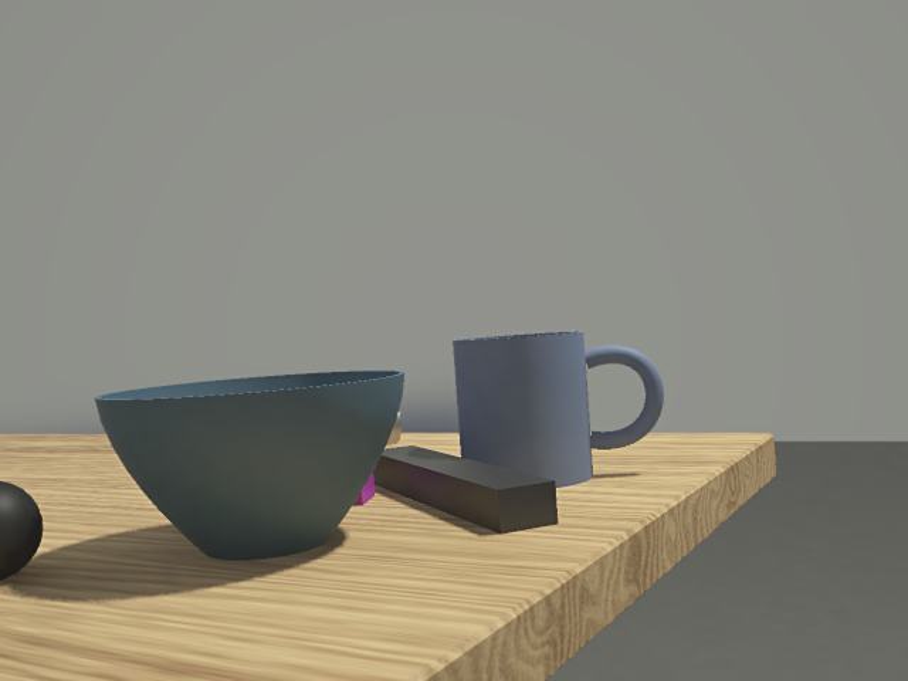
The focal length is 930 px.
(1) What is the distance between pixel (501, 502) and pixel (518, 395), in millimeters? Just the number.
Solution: 100
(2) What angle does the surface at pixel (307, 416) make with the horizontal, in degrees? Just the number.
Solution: 74
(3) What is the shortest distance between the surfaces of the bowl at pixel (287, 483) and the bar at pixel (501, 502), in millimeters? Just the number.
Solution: 38
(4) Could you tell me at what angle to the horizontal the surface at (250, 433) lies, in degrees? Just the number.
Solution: 71
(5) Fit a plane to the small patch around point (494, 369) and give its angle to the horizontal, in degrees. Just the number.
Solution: 90
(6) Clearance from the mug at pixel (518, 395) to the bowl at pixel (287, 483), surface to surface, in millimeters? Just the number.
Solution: 67
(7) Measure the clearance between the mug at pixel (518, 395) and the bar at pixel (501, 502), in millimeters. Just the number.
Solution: 8
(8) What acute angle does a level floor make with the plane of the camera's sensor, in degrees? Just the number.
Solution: 89
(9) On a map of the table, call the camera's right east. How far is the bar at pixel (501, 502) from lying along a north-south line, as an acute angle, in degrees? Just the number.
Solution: 24
